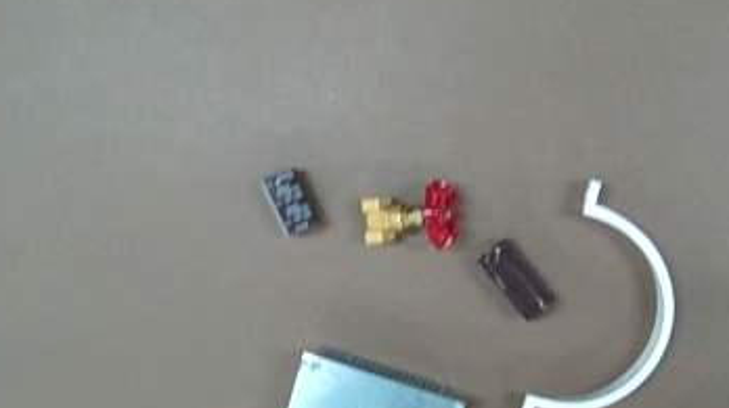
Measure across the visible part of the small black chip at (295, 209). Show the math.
Physical size: about 4.8 cm
Endpoints: (280, 173), (305, 230)
Size in the image = sqrt((305 - 280)^2 + (230 - 173)^2) = 62 px
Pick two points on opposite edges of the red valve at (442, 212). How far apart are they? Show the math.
Physical size: about 5.0 cm
Endpoints: (442, 180), (442, 247)
Size in the image = 247 - 180 = 67 px
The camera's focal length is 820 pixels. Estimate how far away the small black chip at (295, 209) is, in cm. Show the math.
Distance = focal length * physical size / size in the image = 820 * 4.8 / 62 = 63.5 cm
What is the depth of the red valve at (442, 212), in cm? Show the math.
Distance = focal length * physical size / size in the image = 820 * 5.0 / 67 = 61.2 cm
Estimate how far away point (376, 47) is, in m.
0.623
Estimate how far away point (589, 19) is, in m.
0.611
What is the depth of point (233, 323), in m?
0.661
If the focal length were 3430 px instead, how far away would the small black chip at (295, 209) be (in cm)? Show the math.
Distance = focal length * physical size / size in the image = 3430 * 4.8 / 62 = 265.5 cm
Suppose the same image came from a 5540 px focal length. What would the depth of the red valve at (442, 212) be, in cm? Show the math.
Distance = focal length * physical size / size in the image = 5540 * 5.0 / 67 = 413.4 cm
